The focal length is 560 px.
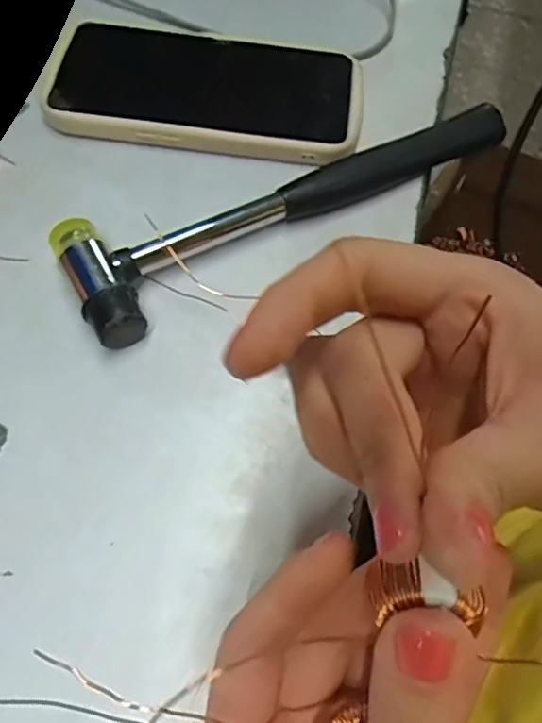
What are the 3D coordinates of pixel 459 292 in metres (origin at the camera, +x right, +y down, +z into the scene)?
(0.047, -0.017, 0.140)

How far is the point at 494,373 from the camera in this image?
0.140 meters

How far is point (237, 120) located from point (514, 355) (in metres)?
0.210

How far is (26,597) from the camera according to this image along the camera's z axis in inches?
7.94

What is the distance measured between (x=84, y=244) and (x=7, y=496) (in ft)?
0.356

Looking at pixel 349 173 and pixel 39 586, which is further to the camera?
pixel 349 173

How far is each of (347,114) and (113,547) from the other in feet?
0.796

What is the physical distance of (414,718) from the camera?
0.115m

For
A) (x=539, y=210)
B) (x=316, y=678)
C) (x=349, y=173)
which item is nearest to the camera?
(x=316, y=678)

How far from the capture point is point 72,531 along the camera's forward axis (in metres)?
0.212

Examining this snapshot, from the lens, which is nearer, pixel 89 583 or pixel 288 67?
pixel 89 583

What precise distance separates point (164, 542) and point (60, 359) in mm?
93

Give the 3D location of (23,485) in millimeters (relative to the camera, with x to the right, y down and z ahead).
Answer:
(-97, 49, 220)

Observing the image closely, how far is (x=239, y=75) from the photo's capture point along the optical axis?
306 millimetres

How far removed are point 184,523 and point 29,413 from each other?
8.1cm

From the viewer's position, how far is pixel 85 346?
24.8 centimetres

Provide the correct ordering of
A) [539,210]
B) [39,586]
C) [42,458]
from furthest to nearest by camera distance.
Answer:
1. [539,210]
2. [42,458]
3. [39,586]

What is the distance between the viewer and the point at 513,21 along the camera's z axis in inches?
56.41

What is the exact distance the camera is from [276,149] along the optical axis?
28.6 centimetres

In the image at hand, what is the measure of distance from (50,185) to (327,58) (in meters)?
0.168

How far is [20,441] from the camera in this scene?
22.8cm

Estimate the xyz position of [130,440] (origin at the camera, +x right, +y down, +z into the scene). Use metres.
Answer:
(-0.058, 0.032, 0.229)

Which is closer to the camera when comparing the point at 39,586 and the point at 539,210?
the point at 39,586
